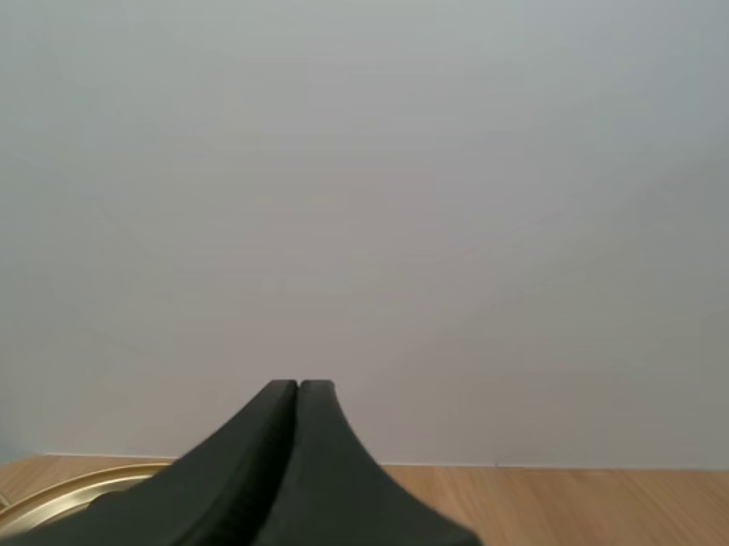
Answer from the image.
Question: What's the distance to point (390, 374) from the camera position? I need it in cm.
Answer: 49.1 centimetres

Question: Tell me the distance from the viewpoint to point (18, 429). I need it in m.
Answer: 0.514 metres

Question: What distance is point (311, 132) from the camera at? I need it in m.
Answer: 0.440 metres

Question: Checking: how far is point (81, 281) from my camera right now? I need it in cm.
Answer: 47.7 centimetres

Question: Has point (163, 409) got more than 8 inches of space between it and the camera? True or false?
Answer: true

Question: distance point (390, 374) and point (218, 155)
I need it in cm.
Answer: 24.6 centimetres

